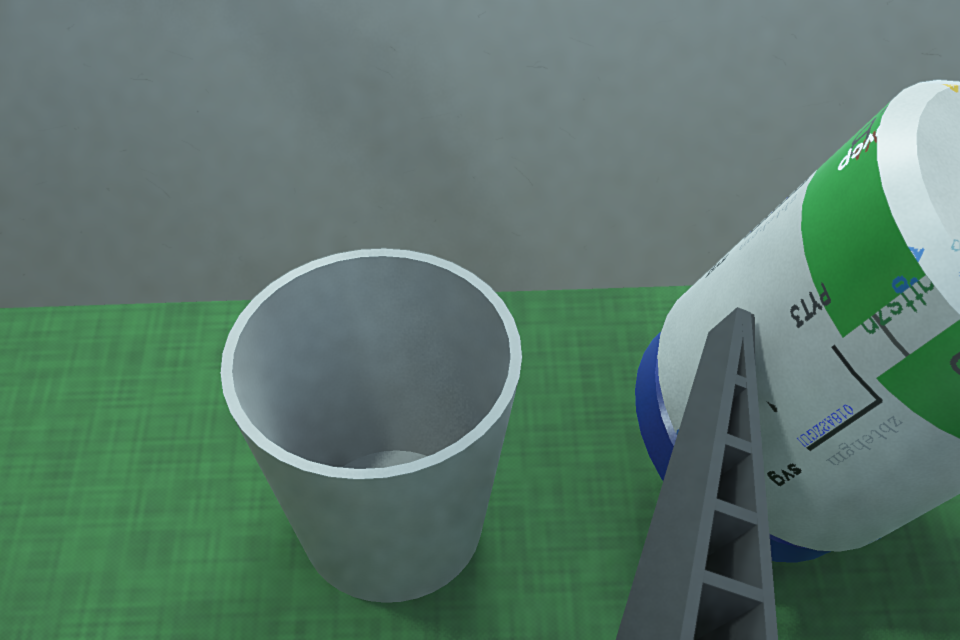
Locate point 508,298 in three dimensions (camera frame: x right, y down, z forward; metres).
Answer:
(0.010, -0.008, 0.474)

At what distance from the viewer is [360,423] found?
1.358ft

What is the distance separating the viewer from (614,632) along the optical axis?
1.260ft

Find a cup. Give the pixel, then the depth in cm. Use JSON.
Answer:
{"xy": [377, 401], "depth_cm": 41.0}

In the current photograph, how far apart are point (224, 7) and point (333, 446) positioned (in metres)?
0.343

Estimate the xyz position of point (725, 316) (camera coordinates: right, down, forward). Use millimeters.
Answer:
(63, -1, 338)

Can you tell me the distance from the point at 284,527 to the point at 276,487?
0.202 feet

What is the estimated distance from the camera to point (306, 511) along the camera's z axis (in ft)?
1.148

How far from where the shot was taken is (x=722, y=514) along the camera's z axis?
0.279 meters

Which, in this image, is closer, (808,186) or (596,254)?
(808,186)

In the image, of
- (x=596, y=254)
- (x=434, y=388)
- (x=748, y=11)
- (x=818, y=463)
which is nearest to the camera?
(x=818, y=463)

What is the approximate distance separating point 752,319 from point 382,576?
13.1 centimetres

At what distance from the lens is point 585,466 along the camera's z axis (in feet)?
1.390

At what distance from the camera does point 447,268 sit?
371 mm

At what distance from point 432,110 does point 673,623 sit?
20.00 inches

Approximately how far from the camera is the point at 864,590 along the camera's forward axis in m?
0.392

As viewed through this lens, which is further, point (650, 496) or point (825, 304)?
point (650, 496)

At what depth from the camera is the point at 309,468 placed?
0.326 meters
